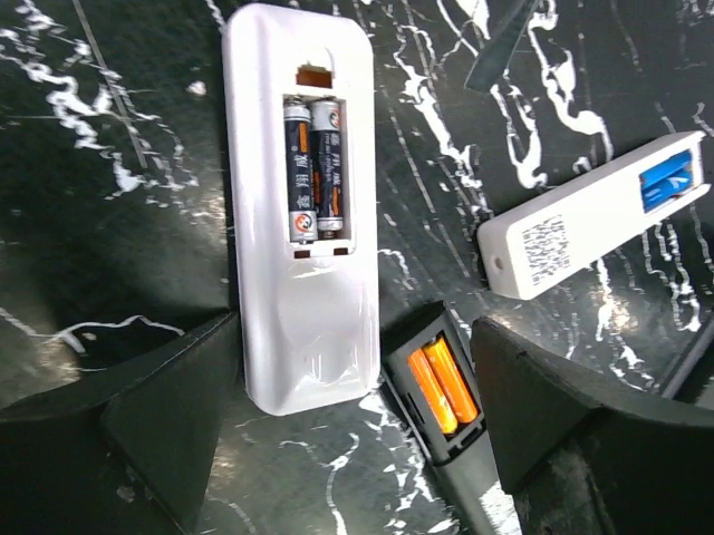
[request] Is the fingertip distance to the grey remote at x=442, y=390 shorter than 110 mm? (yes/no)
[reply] yes
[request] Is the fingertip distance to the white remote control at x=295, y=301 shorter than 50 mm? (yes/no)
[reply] yes
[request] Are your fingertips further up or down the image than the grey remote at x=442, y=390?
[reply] up
